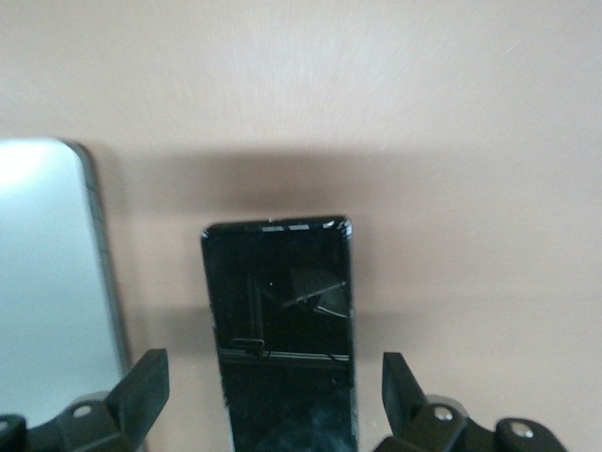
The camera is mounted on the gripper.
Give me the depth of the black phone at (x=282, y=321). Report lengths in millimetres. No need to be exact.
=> ~176 millimetres
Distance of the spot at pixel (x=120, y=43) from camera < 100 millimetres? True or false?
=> false
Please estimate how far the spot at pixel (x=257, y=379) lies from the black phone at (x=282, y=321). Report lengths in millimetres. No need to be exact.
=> ~36 millimetres
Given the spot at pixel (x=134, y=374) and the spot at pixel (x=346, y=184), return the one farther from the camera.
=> the spot at pixel (x=346, y=184)
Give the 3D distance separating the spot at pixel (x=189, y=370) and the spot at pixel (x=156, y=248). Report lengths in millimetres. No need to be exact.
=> ~73 millimetres
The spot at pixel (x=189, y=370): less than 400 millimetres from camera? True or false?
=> true
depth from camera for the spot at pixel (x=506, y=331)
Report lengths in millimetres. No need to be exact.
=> ~191 millimetres
